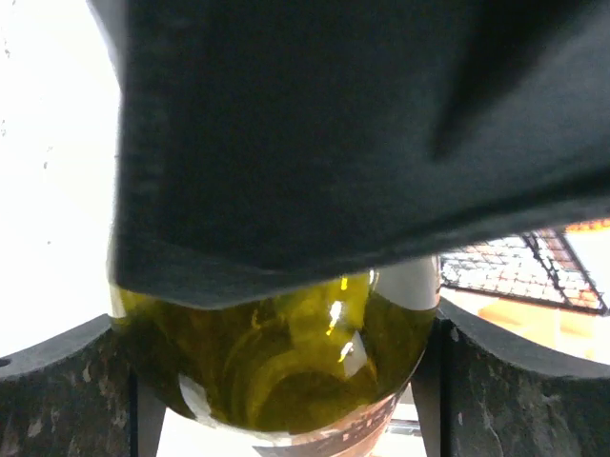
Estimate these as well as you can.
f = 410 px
### The point at <102, 290> — depth?
(A) 23.1 cm (B) 16.1 cm
A

### How distant is the point at <34, 36> from the point at <450, 419>?
(A) 91.9 cm (B) 24.7 cm (C) 12.8 cm (D) 47.7 cm
B

### Give me the range from the camera to the point at <279, 372>.
(A) 13.8 cm (B) 21.1 cm (C) 9.0 cm
C

### Could you estimate how far the point at <41, 296> is from the camera?
(A) 6.0 cm (B) 11.4 cm (C) 21.5 cm
C

### Which object has the greater depth, the point at <450, 419> or the point at <11, 146>?
(A) the point at <11, 146> (B) the point at <450, 419>
A

### In this picture, how far from the camera is the point at <55, 301>?
(A) 45.4 cm (B) 21.9 cm
B

### Please tell me the depth of the point at <34, 36> as seen from the camera.
(A) 10.5 cm (B) 5.3 cm (C) 20.7 cm
C

